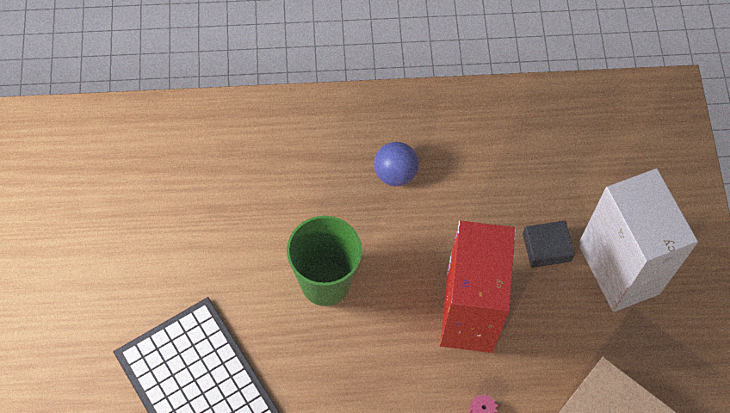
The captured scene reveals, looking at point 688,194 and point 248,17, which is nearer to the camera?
point 688,194

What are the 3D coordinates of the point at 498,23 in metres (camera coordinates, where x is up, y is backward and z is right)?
(0.377, -2.392, 0.276)

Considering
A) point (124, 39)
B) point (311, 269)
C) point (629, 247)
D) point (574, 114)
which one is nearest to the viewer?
point (629, 247)

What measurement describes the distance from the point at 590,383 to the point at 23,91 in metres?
1.413

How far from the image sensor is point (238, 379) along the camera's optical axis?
1.363m

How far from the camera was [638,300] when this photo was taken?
1419 millimetres

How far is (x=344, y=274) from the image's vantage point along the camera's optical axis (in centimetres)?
143.3

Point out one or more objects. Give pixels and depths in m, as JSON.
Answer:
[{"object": "box", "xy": [636, 239], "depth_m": 1.279}, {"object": "block", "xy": [548, 243], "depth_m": 1.431}]

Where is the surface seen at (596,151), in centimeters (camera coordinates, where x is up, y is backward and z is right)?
(7.2, -151.5, 30.2)

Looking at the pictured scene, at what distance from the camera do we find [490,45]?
237.0 cm

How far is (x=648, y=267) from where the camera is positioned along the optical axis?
1293mm

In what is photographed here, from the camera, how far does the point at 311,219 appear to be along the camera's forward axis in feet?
4.426

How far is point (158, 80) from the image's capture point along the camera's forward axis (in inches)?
91.37

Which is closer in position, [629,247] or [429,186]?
[629,247]

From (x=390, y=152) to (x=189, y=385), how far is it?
14.76 inches

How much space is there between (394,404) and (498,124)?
0.402 metres

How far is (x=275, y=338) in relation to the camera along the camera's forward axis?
4.599ft

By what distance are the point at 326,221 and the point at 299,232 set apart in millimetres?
35
